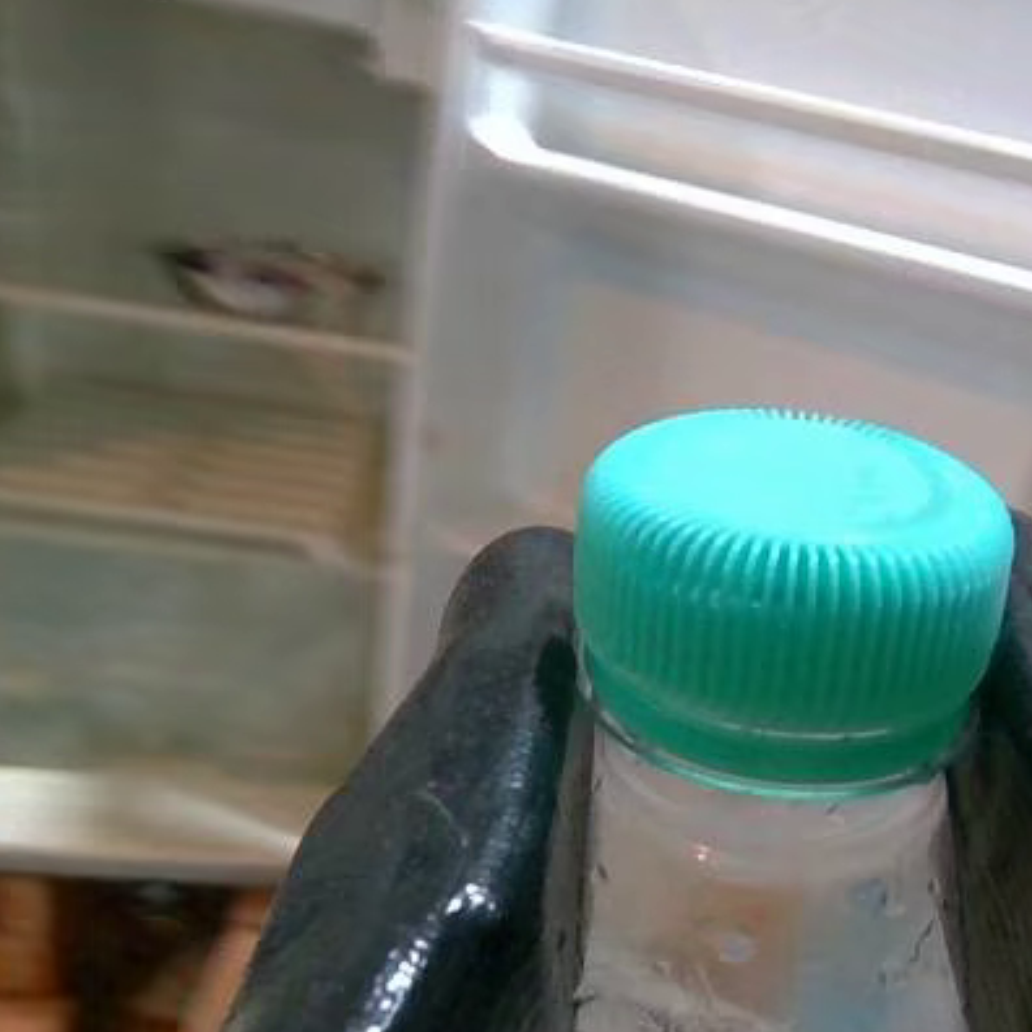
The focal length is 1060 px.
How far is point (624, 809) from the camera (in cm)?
7.6
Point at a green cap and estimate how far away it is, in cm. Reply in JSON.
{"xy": [790, 577], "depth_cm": 6.3}
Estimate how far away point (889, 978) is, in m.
0.085
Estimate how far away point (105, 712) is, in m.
0.852
